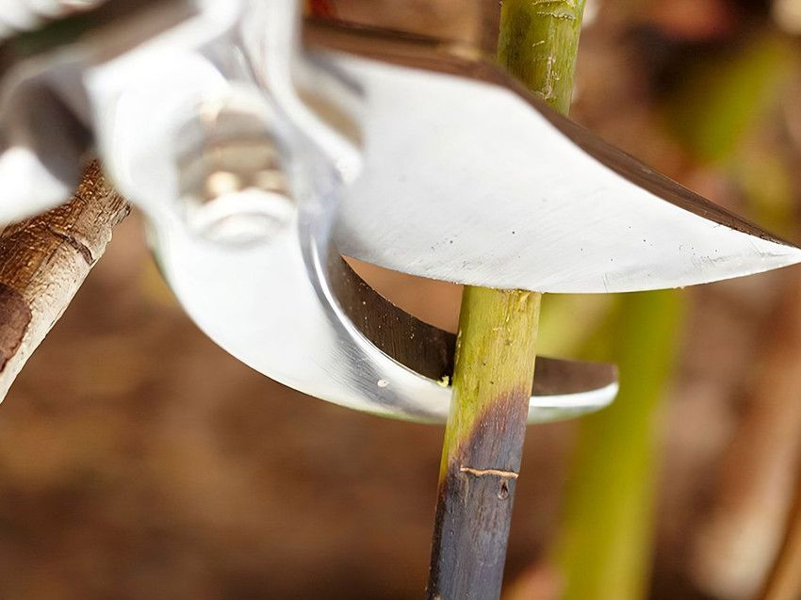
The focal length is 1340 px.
the pivot bolt camera range ... 5.1 inches
the pivot bolt measured width ... 0.6 inches
